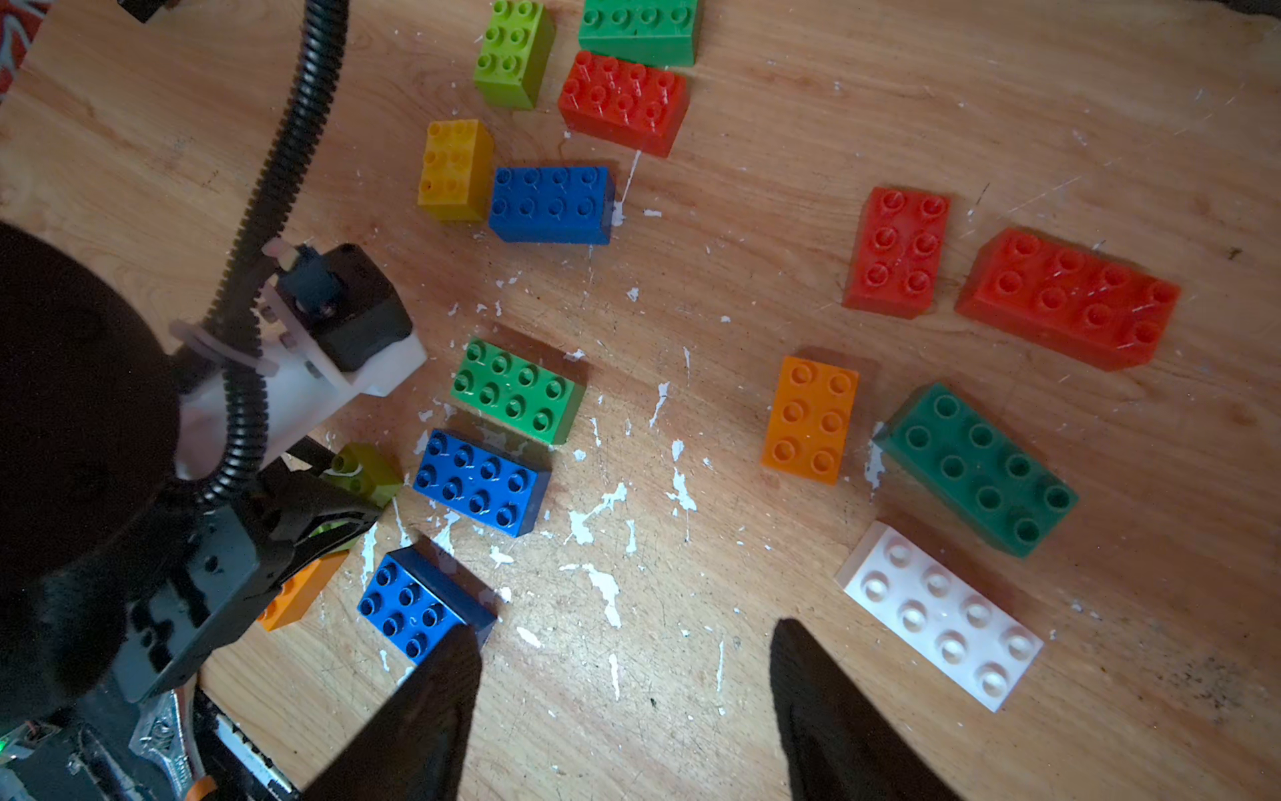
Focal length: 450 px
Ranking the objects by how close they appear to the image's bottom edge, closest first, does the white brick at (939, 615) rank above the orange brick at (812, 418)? yes
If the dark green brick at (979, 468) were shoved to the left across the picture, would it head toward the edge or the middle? the middle
